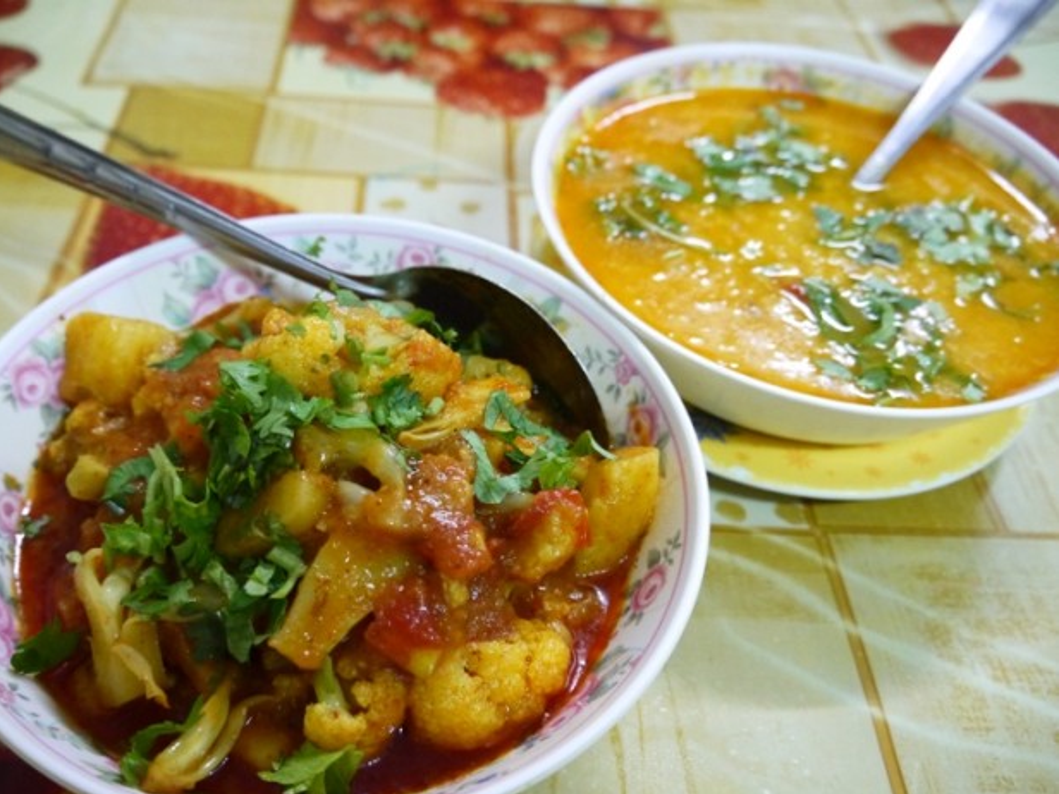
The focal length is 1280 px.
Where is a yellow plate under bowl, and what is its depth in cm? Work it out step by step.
Position in the image: (855, 459)
Opposite edges: (707, 463), (1020, 432)
Apparent size = sqrt((1020 - 707)**2 + (463 - 432)**2) = 315 px
Real size ~ 8.2 cm
Depth = focal length * real size / apparent size = 1280 * 8.2 / 315 = 33.3 cm
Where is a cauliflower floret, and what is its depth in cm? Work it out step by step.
Position in the image: (353, 351)
Opposite edges: (251, 341), (461, 365)
Apparent size = sqrt((461 - 251)**2 + (365 - 341)**2) = 211 px
Real size ~ 4.6 cm
Depth = focal length * real size / apparent size = 1280 * 4.6 / 211 = 27.9 cm
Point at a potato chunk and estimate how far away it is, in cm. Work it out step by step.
Position in the image: (618, 506)
Opposite edges: (592, 573), (642, 447)
Apparent size = sqrt((642 - 592)**2 + (573 - 447)**2) = 136 px
Real size ~ 2.9 cm
Depth = focal length * real size / apparent size = 1280 * 2.9 / 136 = 27.3 cm
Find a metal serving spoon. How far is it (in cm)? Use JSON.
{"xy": [220, 229], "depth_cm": 31.7}
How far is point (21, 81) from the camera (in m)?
0.457
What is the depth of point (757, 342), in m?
0.339
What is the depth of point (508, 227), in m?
0.408
